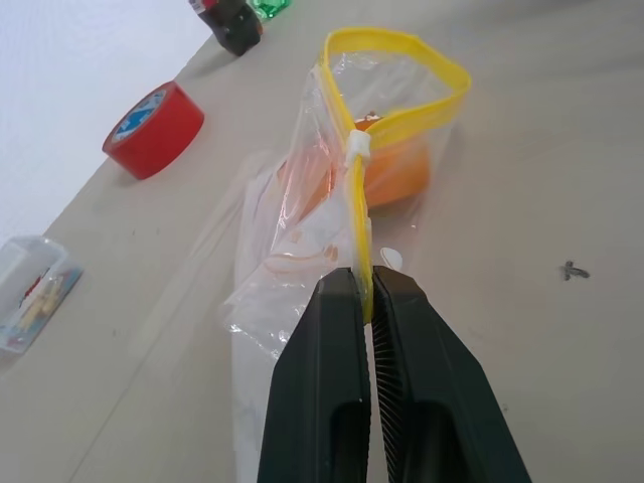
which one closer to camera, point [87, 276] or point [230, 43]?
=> point [87, 276]
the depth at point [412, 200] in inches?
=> 7.6 inches
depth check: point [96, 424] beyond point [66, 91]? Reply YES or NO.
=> NO
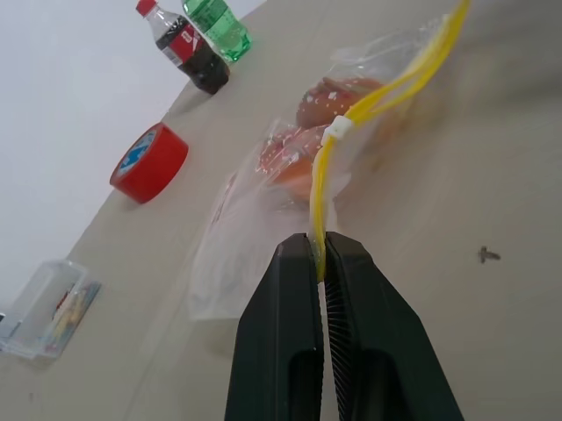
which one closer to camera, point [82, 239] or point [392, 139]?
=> point [392, 139]
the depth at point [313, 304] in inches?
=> 2.6 inches
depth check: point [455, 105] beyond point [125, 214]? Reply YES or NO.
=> NO
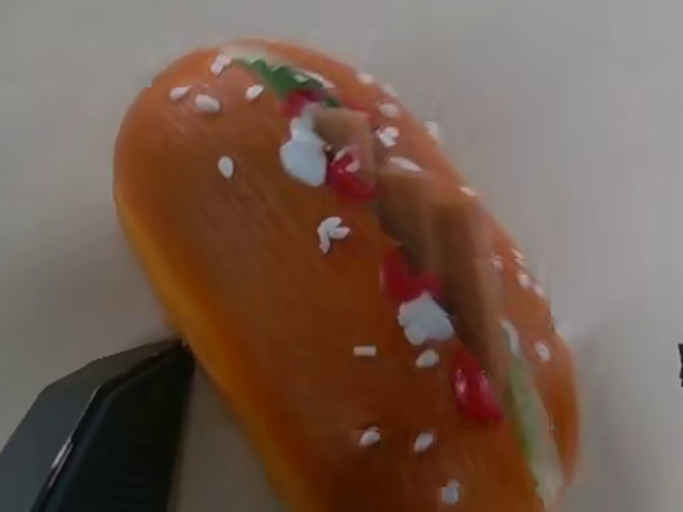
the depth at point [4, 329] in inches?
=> 3.9 inches
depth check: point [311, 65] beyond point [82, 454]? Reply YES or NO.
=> YES
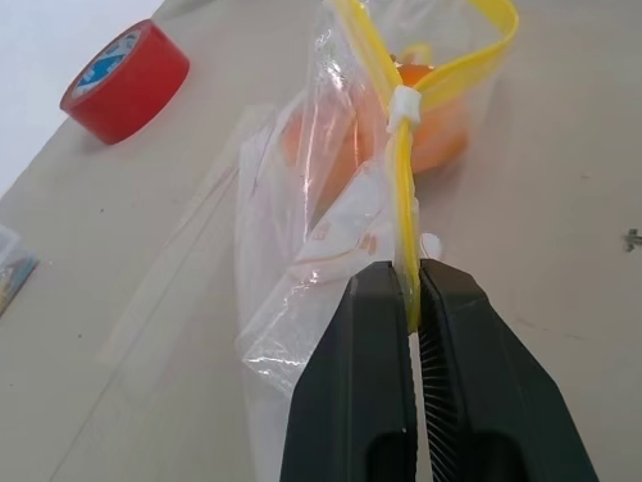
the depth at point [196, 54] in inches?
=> 18.3 inches
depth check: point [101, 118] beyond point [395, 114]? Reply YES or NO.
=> YES
